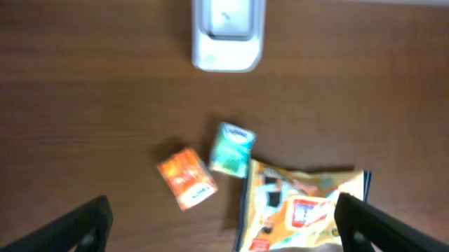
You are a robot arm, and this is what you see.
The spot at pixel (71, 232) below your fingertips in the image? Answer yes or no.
Yes.

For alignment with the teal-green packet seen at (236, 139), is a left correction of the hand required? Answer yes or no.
No.

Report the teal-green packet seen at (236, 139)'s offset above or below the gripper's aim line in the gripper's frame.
0.091 m down.

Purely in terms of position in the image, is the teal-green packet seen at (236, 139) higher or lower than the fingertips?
Higher.

